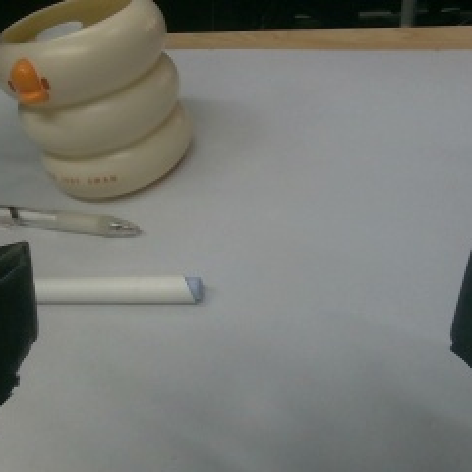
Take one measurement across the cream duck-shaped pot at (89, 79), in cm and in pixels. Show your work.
Real size ≈ 9.3 cm
Opposite edges: (22, 121), (175, 70)
Apparent size = √((175 − 22)² + (121 − 70)²) = 161 px
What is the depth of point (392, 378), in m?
0.156
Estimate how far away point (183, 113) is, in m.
0.276
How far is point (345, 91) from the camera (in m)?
0.309
